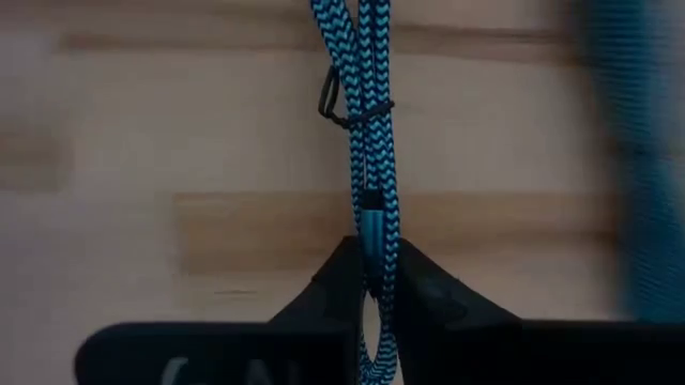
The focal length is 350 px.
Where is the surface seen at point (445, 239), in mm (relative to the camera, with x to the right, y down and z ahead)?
(37, 16, 126)

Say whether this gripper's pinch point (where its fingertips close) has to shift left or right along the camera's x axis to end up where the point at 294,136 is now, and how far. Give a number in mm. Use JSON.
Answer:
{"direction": "left", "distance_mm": 27}

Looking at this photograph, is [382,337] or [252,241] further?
[252,241]

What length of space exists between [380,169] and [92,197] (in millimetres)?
94

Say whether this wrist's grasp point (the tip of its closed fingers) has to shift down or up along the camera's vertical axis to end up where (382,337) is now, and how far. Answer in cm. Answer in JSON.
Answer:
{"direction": "down", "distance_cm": 1.9}

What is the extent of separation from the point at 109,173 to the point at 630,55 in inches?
6.62

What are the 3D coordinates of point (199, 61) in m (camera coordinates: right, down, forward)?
(-0.045, -0.042, 0.107)

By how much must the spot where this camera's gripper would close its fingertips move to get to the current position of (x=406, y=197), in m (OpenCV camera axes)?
(0.011, -0.019, 0.012)

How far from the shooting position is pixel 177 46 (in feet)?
0.347

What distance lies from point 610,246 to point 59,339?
20.4cm

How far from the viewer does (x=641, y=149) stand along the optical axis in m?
0.113

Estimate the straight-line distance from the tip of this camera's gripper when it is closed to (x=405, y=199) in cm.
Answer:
2.4

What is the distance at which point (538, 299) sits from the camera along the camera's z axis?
13.5cm

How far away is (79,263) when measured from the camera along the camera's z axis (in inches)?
4.56

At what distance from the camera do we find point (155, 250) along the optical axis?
11.7cm

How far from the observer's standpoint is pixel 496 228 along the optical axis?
0.418ft

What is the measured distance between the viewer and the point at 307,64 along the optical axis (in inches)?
4.35

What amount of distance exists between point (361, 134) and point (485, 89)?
0.053 meters

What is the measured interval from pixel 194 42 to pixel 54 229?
0.077m

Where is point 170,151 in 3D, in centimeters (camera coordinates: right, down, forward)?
(-5.6, -1.4, 11.2)

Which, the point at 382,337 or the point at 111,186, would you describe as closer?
the point at 382,337

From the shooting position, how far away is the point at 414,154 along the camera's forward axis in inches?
4.69

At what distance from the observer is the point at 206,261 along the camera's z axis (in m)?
0.120

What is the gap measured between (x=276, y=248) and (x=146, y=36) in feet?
0.256
